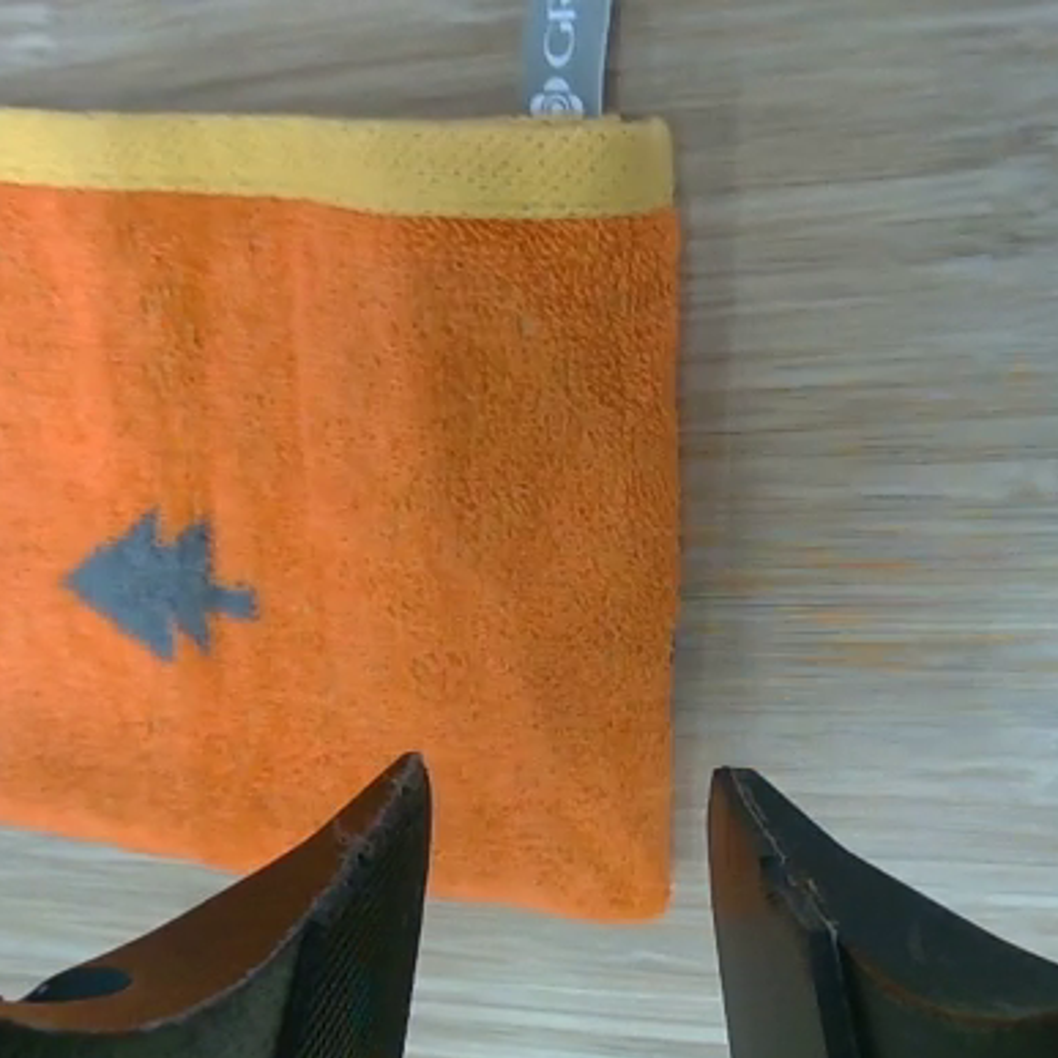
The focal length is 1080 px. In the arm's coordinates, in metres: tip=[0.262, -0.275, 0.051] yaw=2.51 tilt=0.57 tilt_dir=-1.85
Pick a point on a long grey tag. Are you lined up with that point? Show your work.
Long grey tag: at (564, 83)
Spot straight below the gripper: (607, 733)
Error right in the image ≈ -0.008 m
Error up in the image ≈ 0.093 m
Image right, in the arm's axes = (cos(yaw), sin(yaw)) = (cos(2.51), sin(2.51)) = (-0.807, 0.590)
Image up, in the arm's axes = (-sin(yaw), cos(yaw)) = (-0.590, -0.807)
Move = error right × image right + error up × image up = -0.008 × (-0.807, 0.590) + 0.093 × (-0.590, -0.807) = (-0.048, -0.080) m
New position = tip + move = (0.262, -0.275) + (-0.048, -0.080) = (0.214, -0.355) m
Distance to move = √((-0.048)² + (-0.080)²) = 0.093 m
Lined up (within 0.02 m)? 0.093 ≥ 0.02, so no
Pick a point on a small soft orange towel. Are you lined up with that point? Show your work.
Small soft orange towel: at (195, 466)
Spot straight below the gripper: (607, 733)
Error right in the image ≈ -0.068 m
Error up in the image ≈ 0.039 m
Image right, in the arm's axes = (cos(yaw), sin(yaw)) = (cos(2.51), sin(2.51)) = (-0.807, 0.590)
Image up, in the arm's axes = (-sin(yaw), cos(yaw)) = (-0.590, -0.807)
Move = error right × image right + error up × image up = -0.068 × (-0.807, 0.590) + 0.039 × (-0.590, -0.807) = (0.032, -0.072) m
New position = tip + move = (0.262, -0.275) + (0.032, -0.072) = (0.294, -0.347) m
Distance to move = √(0.032² + (-0.072)²) = 0.079 m
Lined up (within 0.02 m)? 0.079 ≥ 0.02, so no
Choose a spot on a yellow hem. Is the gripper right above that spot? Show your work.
Yellow hem: at (485, 165)
Spot straight below the gripper: (607, 733)
Error right in the image ≈ -0.015 m
Error up in the image ≈ 0.082 m
Image right, in the arm's axes = (cos(yaw), sin(yaw)) = (cos(2.51), sin(2.51)) = (-0.807, 0.590)
Image up, in the arm's axes = (-sin(yaw), cos(yaw)) = (-0.590, -0.807)
Move = error right × image right + error up × image up = -0.015 × (-0.807, 0.590) + 0.082 × (-0.590, -0.807) = (-0.036, -0.075) m
New position = tip + move = (0.262, -0.275) + (-0.036, -0.075) = (0.226, -0.350) m
Distance to move = √((-0.036)² + (-0.075)²) = 0.083 m
Lined up (within 0.02 m)? 0.083 ≥ 0.02, so no
